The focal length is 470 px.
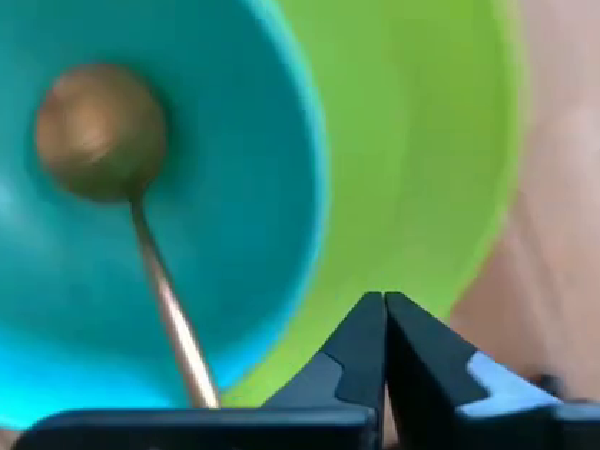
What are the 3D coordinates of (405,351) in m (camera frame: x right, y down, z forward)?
(0.019, 0.022, 0.080)

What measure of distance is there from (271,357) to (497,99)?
0.482 feet

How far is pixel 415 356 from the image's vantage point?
0.074 meters

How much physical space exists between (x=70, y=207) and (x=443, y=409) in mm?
163

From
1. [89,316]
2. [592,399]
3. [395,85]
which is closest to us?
[89,316]

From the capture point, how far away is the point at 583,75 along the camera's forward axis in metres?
0.194

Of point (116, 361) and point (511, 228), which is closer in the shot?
point (116, 361)

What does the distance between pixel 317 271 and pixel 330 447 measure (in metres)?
0.176

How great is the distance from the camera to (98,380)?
162 millimetres

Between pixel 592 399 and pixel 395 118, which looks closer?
pixel 395 118

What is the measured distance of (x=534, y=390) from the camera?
0.200 ft

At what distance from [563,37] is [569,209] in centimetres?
7.6

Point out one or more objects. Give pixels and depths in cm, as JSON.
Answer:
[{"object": "gold spoon", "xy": [99, 131], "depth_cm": 16.4}]

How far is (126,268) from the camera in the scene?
0.181 meters

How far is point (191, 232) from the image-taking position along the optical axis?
175mm

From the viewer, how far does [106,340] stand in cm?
17.1

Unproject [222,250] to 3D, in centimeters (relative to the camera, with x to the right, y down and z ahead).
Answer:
(-2.7, 0.9, 16.5)

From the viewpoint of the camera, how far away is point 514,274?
213mm
